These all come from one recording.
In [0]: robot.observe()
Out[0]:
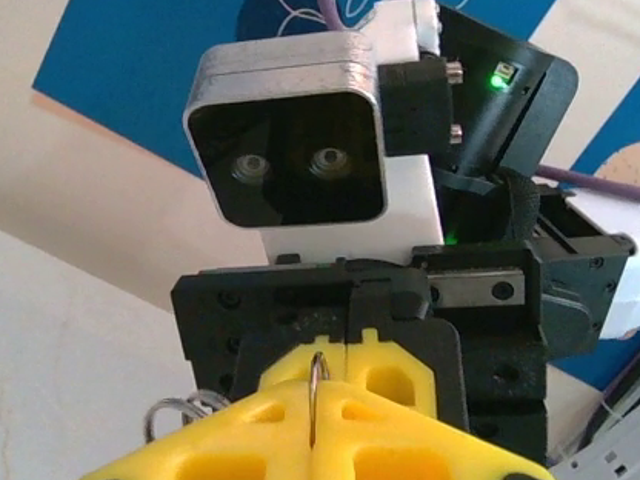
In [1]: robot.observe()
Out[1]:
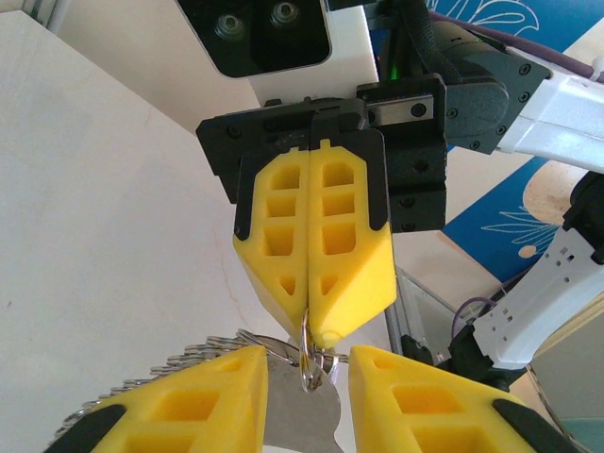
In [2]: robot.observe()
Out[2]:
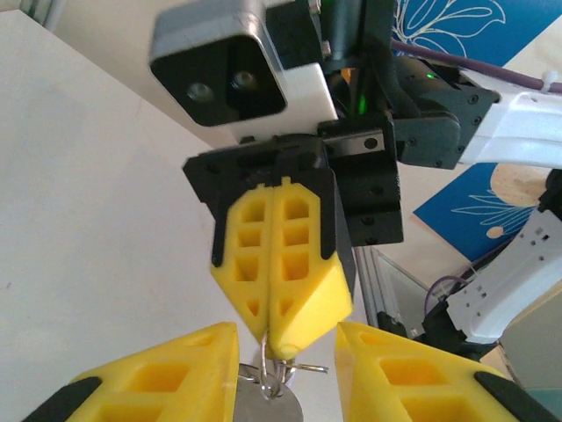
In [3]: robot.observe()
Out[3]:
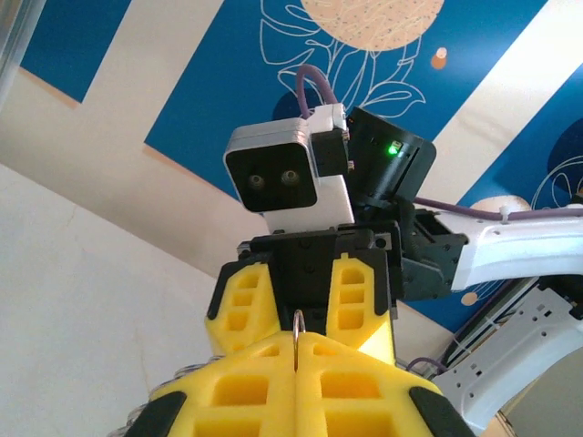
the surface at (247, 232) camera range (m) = 0.692
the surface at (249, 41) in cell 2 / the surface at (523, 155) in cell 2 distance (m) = 0.246
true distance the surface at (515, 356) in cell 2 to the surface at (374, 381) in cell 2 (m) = 1.248
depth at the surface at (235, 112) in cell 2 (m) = 0.142
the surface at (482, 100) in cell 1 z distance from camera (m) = 0.201
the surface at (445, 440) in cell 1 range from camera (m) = 0.059
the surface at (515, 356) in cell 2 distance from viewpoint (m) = 1.023
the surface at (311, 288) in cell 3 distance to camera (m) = 0.206
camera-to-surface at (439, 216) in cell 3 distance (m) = 0.334
